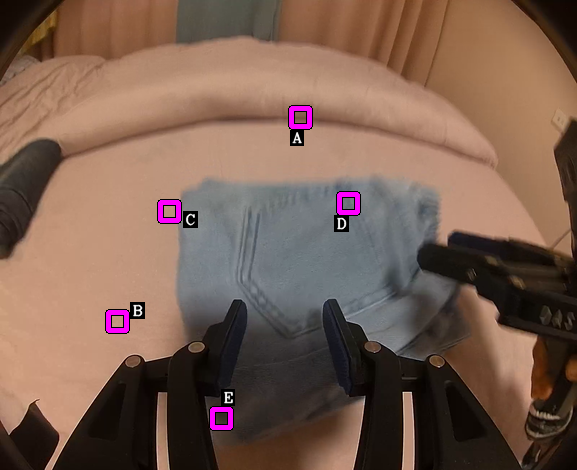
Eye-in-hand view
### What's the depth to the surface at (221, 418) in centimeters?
10.4 cm or so.

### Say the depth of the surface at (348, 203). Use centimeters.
Roughly 21.2 cm from the viewpoint.

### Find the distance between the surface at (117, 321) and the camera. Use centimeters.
Close to 12.4 cm.

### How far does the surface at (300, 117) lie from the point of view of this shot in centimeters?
The surface at (300, 117) sits about 32.9 cm away.

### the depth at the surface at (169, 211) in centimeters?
Looks like 19.1 cm.

